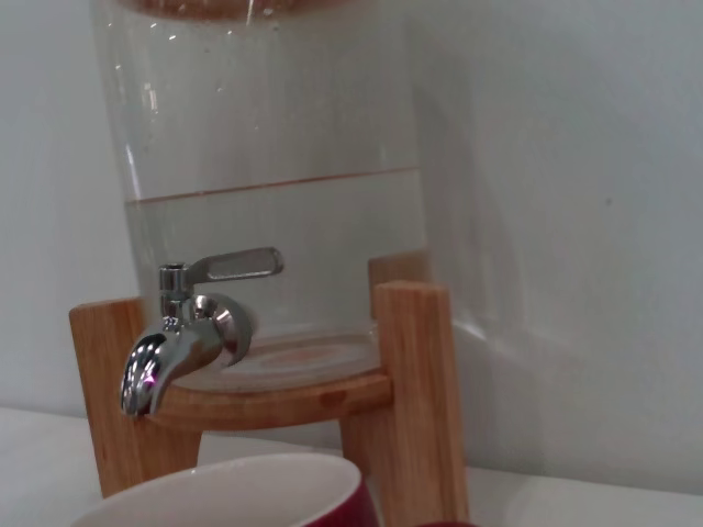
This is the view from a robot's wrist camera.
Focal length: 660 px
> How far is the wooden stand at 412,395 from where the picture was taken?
approximately 27.8 centimeters
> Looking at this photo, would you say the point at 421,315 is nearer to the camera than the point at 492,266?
yes
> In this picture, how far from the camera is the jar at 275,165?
approximately 28.1 centimeters
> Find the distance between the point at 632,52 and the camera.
approximately 34.3 centimeters
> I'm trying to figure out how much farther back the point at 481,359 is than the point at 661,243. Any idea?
approximately 6.3 centimeters
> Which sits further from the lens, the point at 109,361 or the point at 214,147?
the point at 109,361
